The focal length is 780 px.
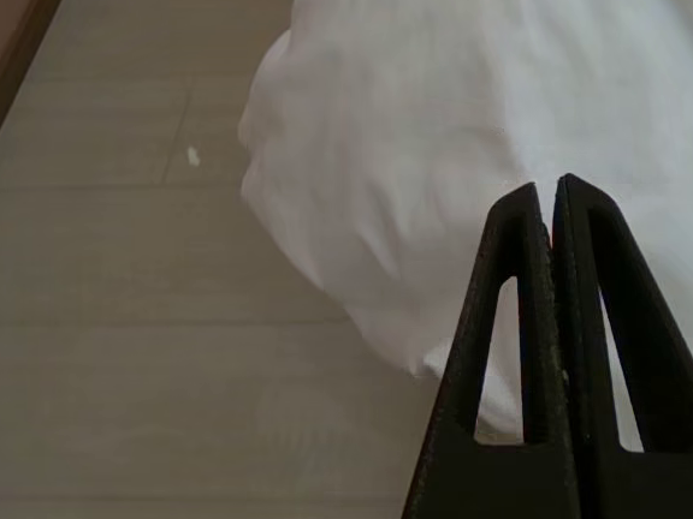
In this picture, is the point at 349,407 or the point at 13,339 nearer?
the point at 349,407

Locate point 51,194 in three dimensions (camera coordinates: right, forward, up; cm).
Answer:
(-38.7, 112.0, 8.8)

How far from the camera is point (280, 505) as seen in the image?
0.814 meters

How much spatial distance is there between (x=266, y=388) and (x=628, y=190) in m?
0.627

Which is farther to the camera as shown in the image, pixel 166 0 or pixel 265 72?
pixel 166 0

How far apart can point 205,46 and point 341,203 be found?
0.862 meters

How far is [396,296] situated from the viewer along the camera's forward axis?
0.458 metres

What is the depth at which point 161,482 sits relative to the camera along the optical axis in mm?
860

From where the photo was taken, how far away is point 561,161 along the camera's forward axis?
32.6cm

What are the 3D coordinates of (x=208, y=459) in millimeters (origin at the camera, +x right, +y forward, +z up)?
(-140, 860, -210)

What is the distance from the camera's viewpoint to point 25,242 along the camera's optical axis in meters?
1.085

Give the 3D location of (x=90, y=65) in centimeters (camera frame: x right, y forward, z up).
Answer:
(-37.9, 125.1, 29.4)

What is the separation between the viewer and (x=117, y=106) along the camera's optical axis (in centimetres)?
119.0

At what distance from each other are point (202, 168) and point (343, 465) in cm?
46.4

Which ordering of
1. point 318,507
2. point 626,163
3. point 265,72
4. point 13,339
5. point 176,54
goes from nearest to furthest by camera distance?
1. point 626,163
2. point 265,72
3. point 318,507
4. point 13,339
5. point 176,54

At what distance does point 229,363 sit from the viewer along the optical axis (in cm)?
91.5

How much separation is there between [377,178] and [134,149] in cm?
79.6

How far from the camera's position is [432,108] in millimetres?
365

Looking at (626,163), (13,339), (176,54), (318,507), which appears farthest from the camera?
(176,54)

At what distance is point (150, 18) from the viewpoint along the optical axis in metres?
1.291

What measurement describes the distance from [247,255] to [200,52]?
39.6 cm

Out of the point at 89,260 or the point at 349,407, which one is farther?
the point at 89,260

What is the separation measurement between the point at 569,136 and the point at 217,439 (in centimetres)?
64.0
